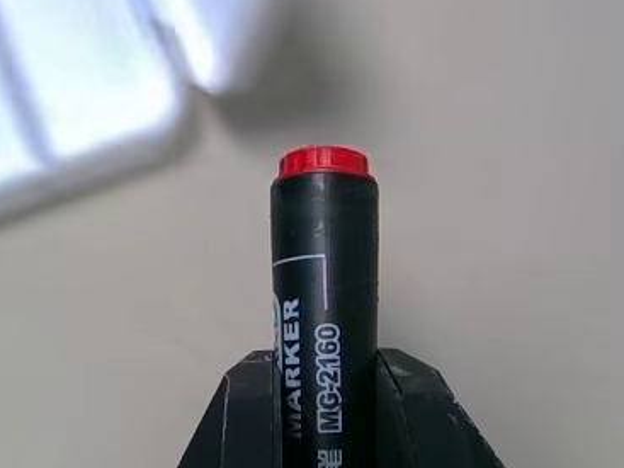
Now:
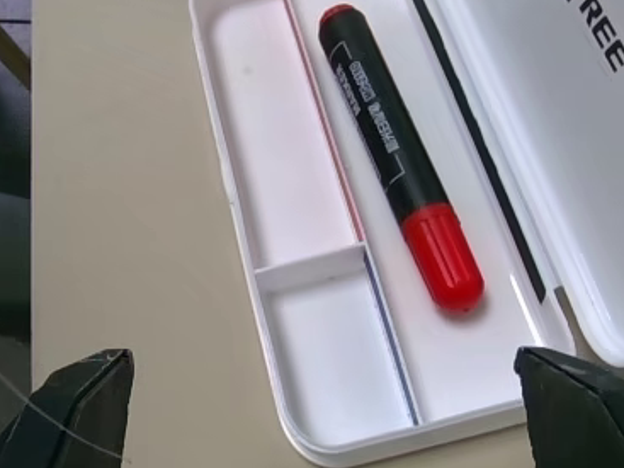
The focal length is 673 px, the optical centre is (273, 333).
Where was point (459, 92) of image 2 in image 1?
out of view
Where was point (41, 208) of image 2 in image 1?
out of view
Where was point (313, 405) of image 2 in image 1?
out of view
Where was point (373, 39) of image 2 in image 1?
out of view
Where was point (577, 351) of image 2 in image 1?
[190, 85]
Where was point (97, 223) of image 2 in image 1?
out of view
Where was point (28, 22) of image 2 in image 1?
out of view
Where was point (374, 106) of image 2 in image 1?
out of view
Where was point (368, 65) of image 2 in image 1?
out of view
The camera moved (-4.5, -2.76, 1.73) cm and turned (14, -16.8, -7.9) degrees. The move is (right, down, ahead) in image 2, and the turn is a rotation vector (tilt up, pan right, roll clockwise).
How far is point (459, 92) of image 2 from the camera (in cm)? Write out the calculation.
In image 1: out of view, so can't triangulate
Estimated depth ≈ 23.2 cm
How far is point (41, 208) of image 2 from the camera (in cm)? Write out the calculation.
In image 1: out of view, so can't triangulate
Estimated depth ≈ 24.7 cm
